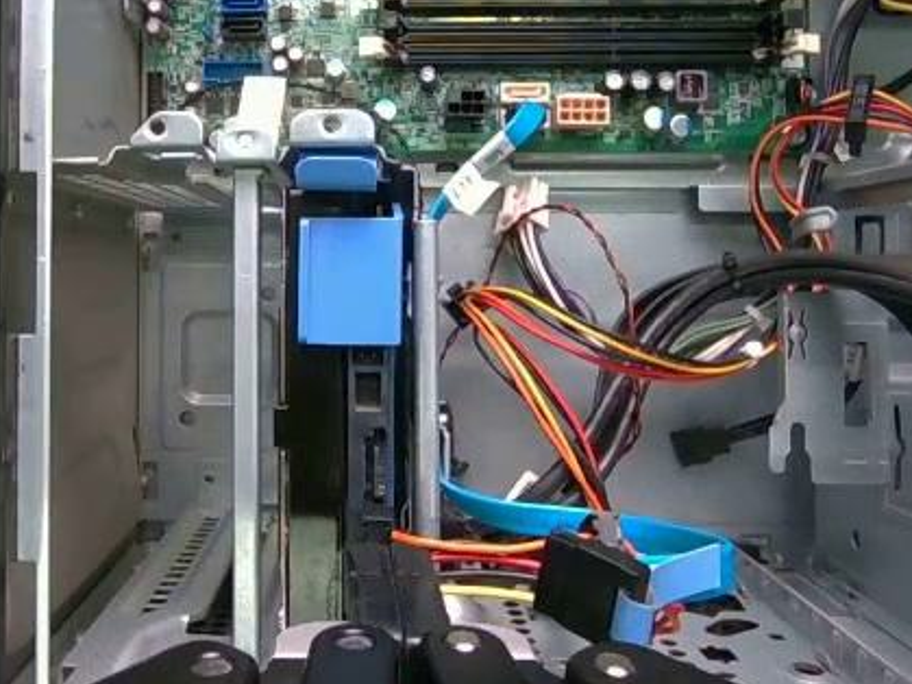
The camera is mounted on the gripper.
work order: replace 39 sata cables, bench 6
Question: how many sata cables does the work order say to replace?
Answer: it says to replace 39 sata cables.

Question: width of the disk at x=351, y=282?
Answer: 22 mm

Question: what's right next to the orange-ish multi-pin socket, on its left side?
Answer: the flat blue cable's plugged-in end

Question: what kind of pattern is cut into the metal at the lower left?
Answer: there's a row of short, narrow parallel slots cut into it.

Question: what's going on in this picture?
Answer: it's a view down into an open computer case with a circuit board, bundles of wires and metal framing, with black gripper fingers at the bottom edge.

